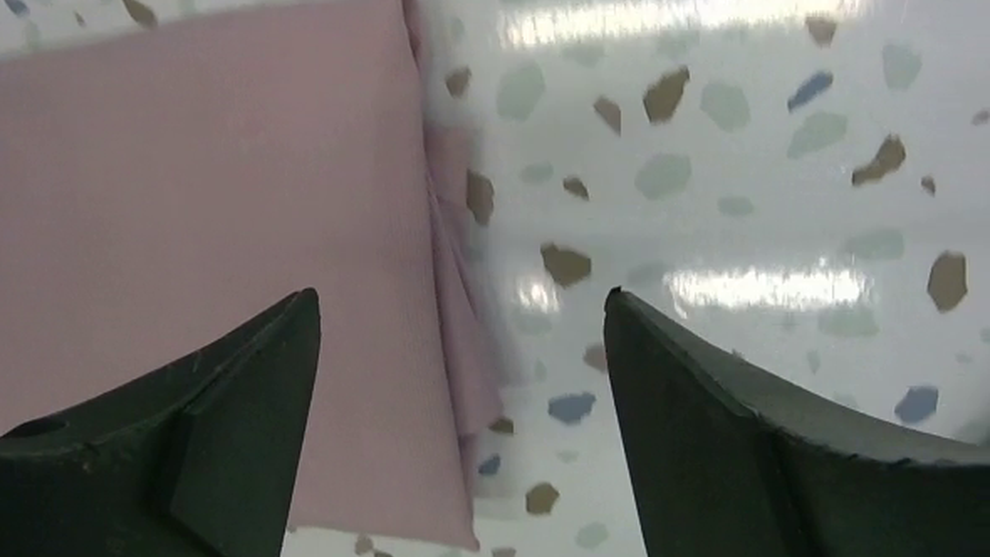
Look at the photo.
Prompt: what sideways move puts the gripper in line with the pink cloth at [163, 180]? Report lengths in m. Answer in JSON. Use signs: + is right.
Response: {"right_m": -0.119}

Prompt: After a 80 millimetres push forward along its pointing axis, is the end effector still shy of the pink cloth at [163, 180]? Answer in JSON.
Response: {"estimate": true}

